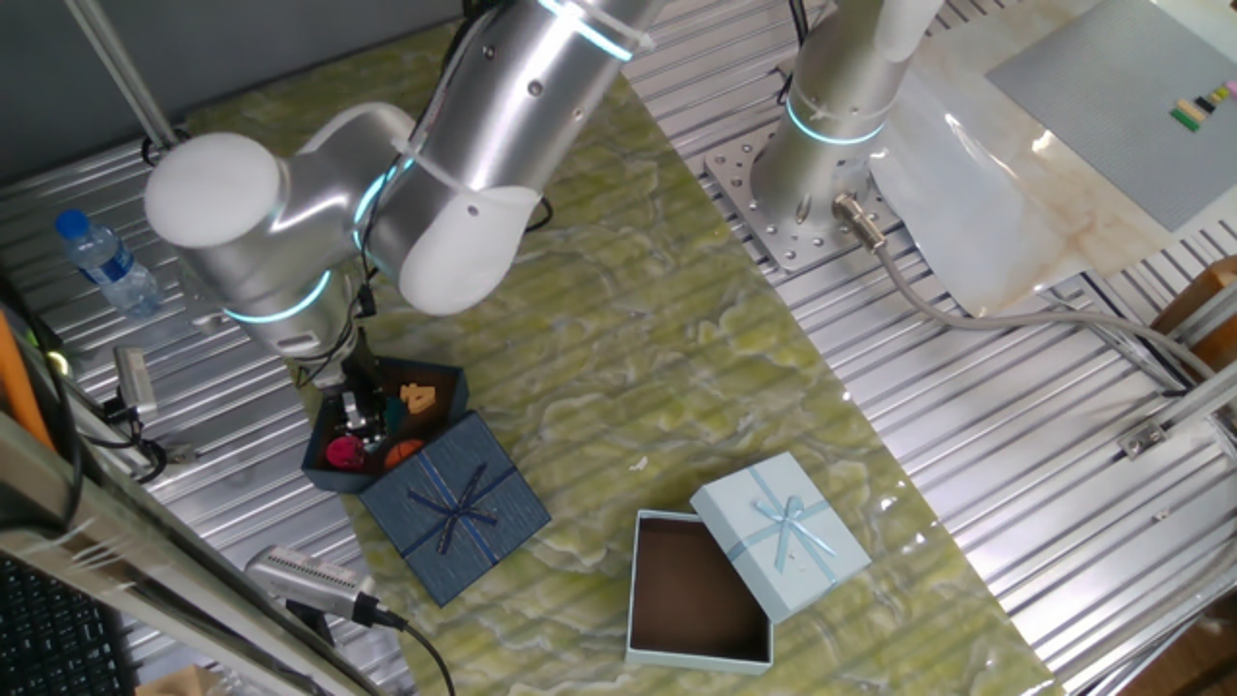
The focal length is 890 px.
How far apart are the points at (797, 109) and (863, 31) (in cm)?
15.6
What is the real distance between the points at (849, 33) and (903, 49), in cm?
6.3
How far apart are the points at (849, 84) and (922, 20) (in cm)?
10.3
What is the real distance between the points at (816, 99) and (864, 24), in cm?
12.6
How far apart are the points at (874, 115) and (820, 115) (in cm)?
6.3
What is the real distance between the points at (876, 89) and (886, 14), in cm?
12.4
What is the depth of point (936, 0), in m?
0.91
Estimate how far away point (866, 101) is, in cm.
101.9
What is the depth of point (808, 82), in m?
1.03
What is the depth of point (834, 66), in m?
0.99
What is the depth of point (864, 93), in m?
1.01
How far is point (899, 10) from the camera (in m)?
0.88
